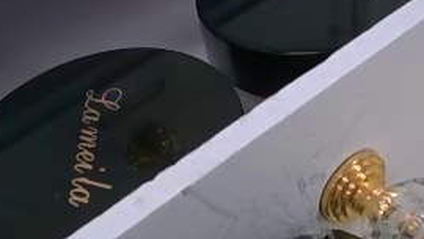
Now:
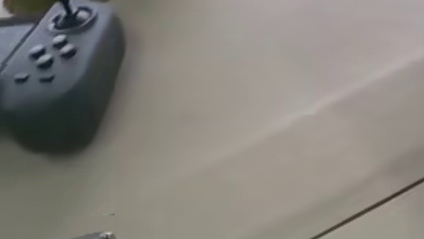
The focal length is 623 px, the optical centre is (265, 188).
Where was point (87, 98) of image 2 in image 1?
out of view
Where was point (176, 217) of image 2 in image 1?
out of view
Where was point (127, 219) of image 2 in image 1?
out of view
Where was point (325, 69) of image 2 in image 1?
out of view
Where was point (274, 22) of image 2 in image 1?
out of view
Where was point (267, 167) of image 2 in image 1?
out of view
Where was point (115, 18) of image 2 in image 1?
out of view
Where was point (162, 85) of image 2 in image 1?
out of view
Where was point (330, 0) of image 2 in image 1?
out of view
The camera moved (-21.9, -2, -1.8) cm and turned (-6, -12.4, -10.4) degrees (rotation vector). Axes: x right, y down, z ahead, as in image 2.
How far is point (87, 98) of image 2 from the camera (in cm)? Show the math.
Same point in image 1: out of view, so can't triangulate
Estimated depth ≈ 27.1 cm
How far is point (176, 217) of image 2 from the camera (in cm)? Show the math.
Same point in image 1: out of view, so can't triangulate
Estimated depth ≈ 25.0 cm
